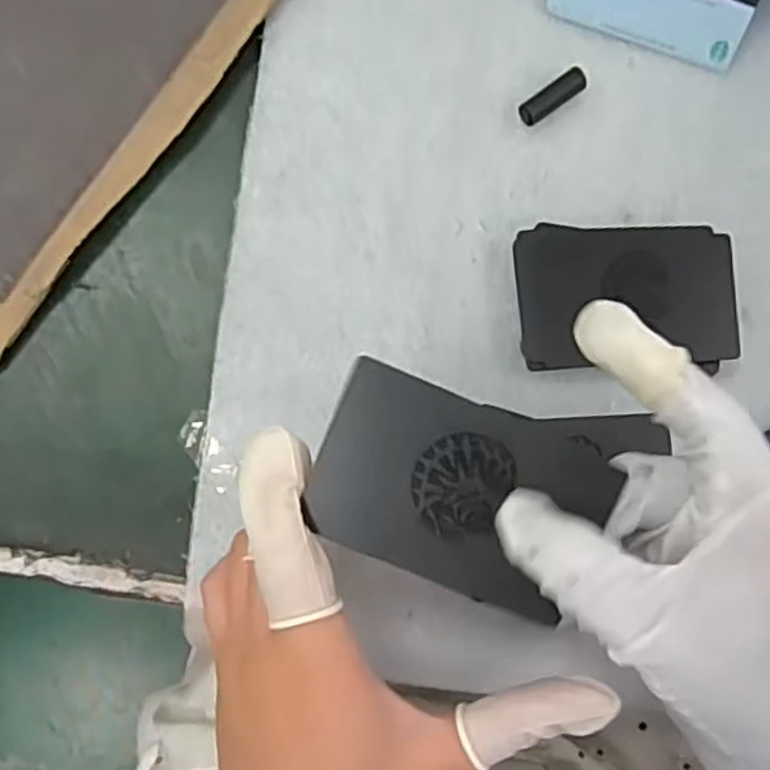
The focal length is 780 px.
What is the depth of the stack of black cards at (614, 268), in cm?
32.8
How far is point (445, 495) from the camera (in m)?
0.227
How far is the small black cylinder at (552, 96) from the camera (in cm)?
32.9
